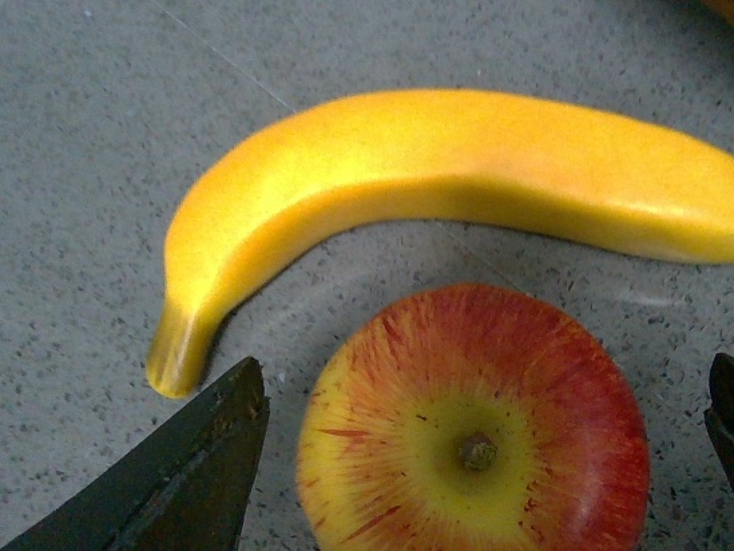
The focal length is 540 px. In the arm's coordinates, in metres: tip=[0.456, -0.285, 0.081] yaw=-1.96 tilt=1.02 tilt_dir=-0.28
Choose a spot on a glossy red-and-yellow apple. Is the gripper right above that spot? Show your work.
Glossy red-and-yellow apple: pixel (473, 431)
Going straight down, the gripper lands at: (473, 363)
Error right in the picture ≈ 0.000 m
Error up in the picture ≈ -0.013 m
Picture right, in the arm's axes = (cos(yaw), sin(yaw)) = (cos(-1.96), sin(-1.96)) = (-0.379, -0.925)
Picture up, in the arm's axes = (-sin(yaw), cos(yaw)) = (0.925, -0.379)
Move = error right * picture right + error up * picture up = 0.000 * (-0.379, -0.925) + (-0.013) * (0.925, -0.379) = (-0.012, 0.005) m
Target = tip + move = (0.456, -0.285) + (-0.012, 0.005) = (0.444, -0.280) m
Distance to move = sqrt((-0.012)^2 + 0.005^2) = 0.013 m
Lined up (within 0.02 m)? 0.013 < 0.02, so yes
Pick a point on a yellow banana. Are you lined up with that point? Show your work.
Yellow banana: pixel (575, 173)
Going straight down, the gripper lands at: (473, 363)
Error right in the picture ≈ 0.028 m
Error up in the picture ≈ 0.061 m
Picture right, in the arm's axes = (cos(yaw), sin(yaw)) = (cos(-1.96), sin(-1.96)) = (-0.379, -0.925)
Picture up, in the arm's axes = (-sin(yaw), cos(yaw)) = (0.925, -0.379)
Move = error right * picture right + error up * picture up = 0.028 * (-0.379, -0.925) + 0.061 * (0.925, -0.379) = (0.046, -0.049) m
Target = tip + move = (0.456, -0.285) + (0.046, -0.049) = (0.502, -0.334) m
Distance to move = sqrt(0.046^2 + (-0.049)^2) = 0.067 m
Lined up (within 0.02 m)? 0.067 >= 0.02, so no
